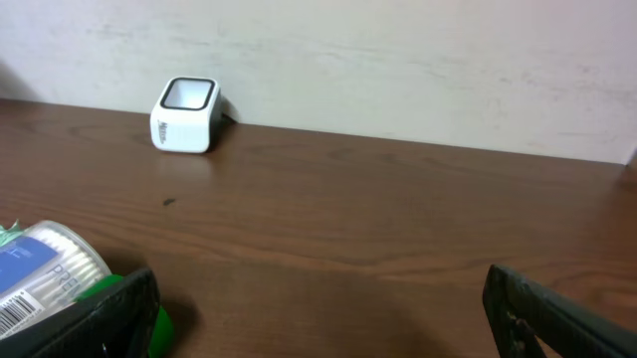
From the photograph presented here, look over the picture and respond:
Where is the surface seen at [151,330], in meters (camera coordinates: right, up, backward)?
(-0.047, -0.044, -0.092)

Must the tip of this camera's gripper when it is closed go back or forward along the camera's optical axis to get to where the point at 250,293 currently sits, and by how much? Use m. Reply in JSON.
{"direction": "forward", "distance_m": 0.196}

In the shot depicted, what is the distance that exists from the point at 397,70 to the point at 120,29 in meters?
0.482

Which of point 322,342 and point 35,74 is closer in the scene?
point 322,342

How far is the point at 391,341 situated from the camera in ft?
0.857

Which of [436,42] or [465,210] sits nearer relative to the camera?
[465,210]

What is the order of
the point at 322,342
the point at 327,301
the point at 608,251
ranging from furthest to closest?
the point at 608,251, the point at 327,301, the point at 322,342

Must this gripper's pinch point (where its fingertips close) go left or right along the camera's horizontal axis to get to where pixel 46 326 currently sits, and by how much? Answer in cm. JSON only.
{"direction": "left", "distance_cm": 5.2}

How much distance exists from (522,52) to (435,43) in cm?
14.1

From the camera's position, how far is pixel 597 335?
0.193ft

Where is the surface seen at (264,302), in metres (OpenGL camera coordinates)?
(-0.045, -0.110, -0.283)

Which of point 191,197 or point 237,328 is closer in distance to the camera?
point 237,328

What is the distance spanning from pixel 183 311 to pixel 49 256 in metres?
0.106

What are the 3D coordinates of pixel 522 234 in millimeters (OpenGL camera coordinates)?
(256, -70, -397)

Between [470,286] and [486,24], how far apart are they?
41.3cm

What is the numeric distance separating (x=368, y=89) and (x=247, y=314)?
43.3 cm

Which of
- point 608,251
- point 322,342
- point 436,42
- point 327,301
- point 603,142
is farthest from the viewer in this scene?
point 603,142

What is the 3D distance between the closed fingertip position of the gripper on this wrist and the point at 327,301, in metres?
0.210

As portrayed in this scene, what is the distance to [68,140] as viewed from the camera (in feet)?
1.667

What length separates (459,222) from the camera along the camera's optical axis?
1.340 ft

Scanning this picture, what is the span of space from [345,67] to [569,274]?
42.5cm

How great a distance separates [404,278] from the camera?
31.9 cm

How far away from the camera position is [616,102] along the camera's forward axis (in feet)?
1.802

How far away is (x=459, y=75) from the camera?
0.546 meters

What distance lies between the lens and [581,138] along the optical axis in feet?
1.923

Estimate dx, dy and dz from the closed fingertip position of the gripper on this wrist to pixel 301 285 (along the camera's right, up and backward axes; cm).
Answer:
(-1.3, -6.7, -20.8)

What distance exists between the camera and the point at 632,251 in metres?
0.386
